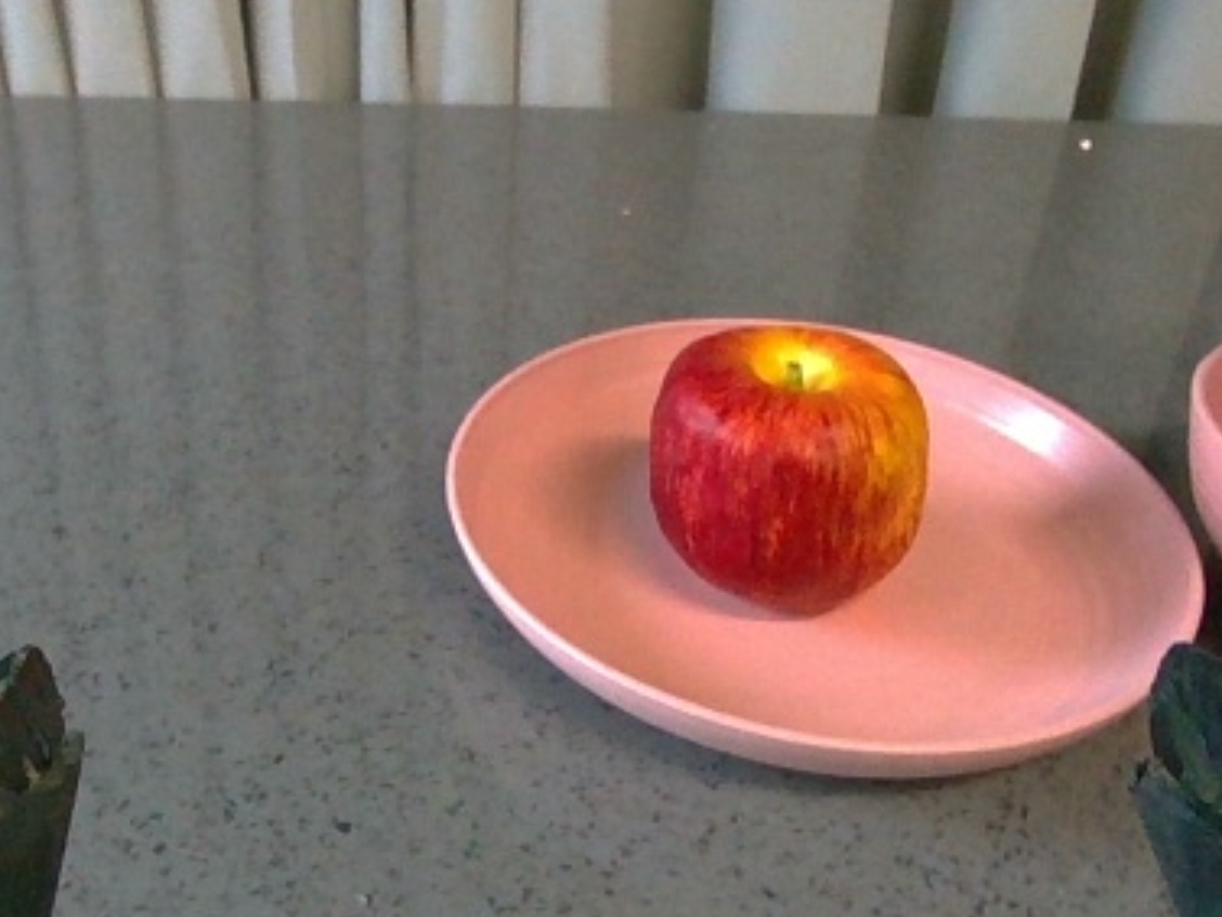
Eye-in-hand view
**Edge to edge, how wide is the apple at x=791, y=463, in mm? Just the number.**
67

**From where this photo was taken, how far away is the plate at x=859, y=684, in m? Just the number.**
0.315

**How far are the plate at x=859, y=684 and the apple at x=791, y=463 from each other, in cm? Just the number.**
6.0

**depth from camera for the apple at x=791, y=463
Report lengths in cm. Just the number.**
30.1

